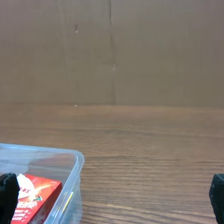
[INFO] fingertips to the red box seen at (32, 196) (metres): 0.191
